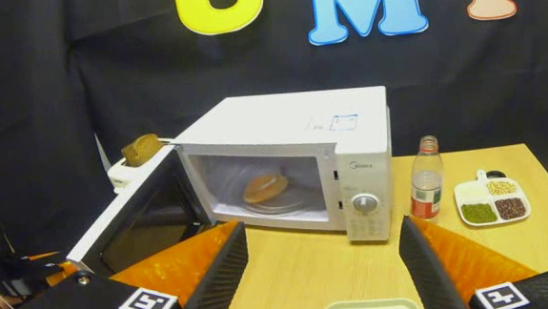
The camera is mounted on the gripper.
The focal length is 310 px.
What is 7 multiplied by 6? 7 multiplied by 6 is 42.
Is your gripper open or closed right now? My gripper is open, with its two fingers spread wide apart.
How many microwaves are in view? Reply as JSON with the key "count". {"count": 1}
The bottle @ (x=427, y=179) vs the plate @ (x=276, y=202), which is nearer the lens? The bottle
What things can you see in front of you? I can see a white microwave with its door open and a bread-like item inside, a clear bottle with a label, a white divided dish of small grains or beans, a brownish item on the left, part of a pale tray at the bottom, and colourful letters on a dark backdrop.
